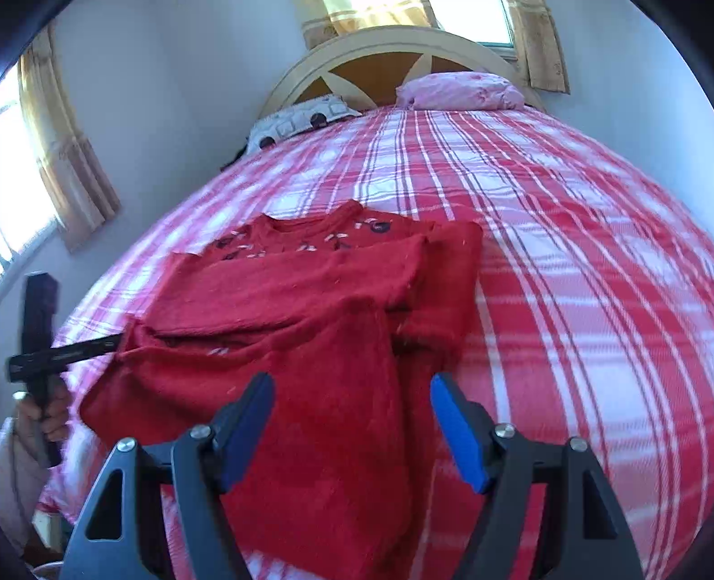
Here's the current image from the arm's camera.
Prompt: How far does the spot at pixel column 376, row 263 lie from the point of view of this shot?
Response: 240 millimetres

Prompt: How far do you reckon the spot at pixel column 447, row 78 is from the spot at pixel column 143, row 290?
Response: 1391 millimetres

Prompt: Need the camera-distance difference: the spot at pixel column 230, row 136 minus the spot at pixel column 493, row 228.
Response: 1418 millimetres

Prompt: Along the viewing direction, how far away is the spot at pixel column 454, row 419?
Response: 85 millimetres

